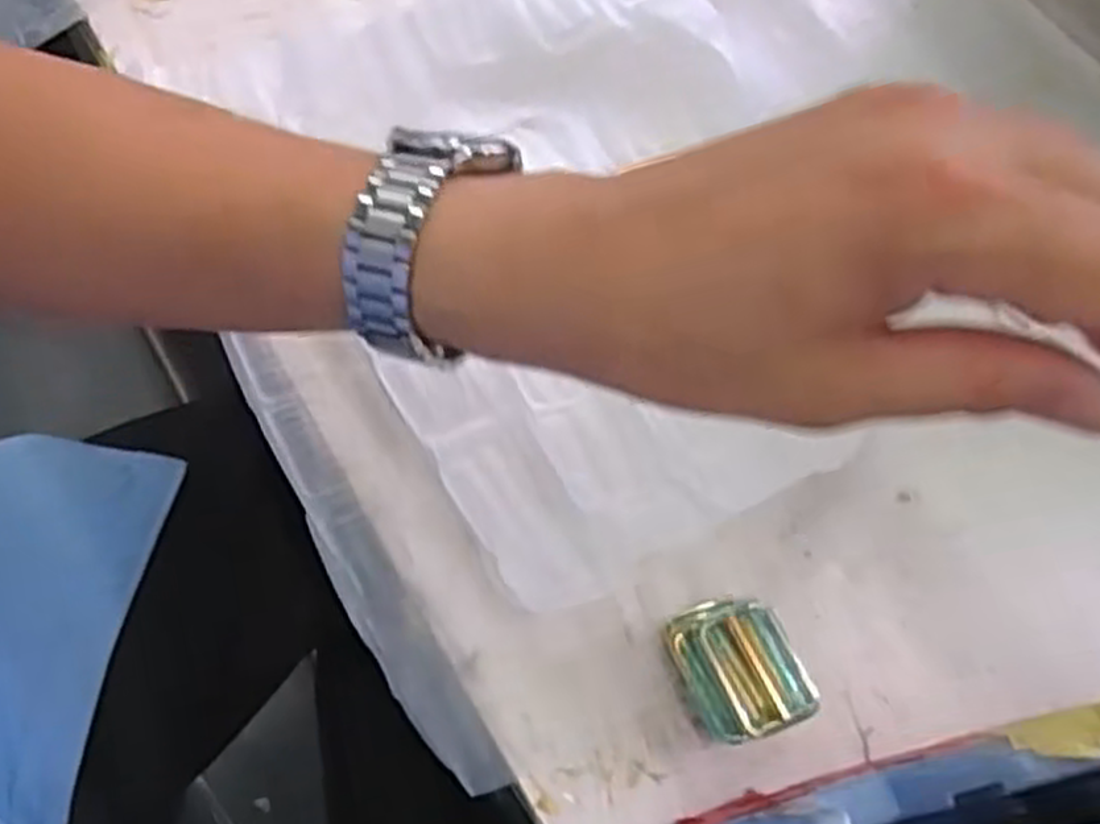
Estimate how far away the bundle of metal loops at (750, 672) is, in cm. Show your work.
Edges: (701, 604), (768, 738)
True size ≈ 5.4 cm
Size in the image = √((768 - 701)² + (738 - 604)²) = 150 px
Focal length ≈ 1000 px
Distance = focal length · true size / size in the image = 1000 · 5.4 / 150 = 36.0 cm
